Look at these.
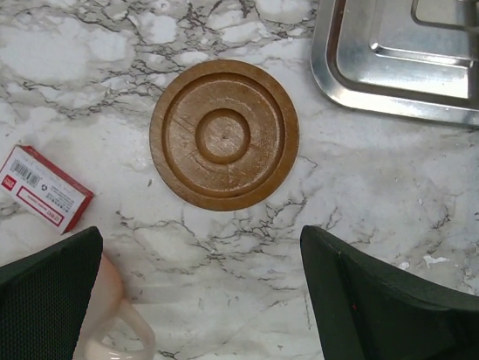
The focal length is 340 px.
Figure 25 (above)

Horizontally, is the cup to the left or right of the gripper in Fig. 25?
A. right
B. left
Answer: B
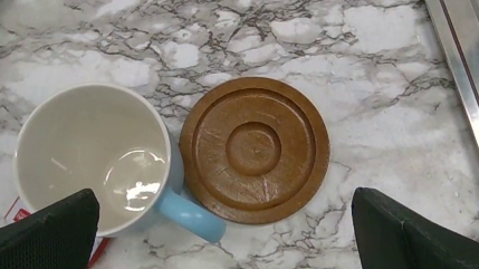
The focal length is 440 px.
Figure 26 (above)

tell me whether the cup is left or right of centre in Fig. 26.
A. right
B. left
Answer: B
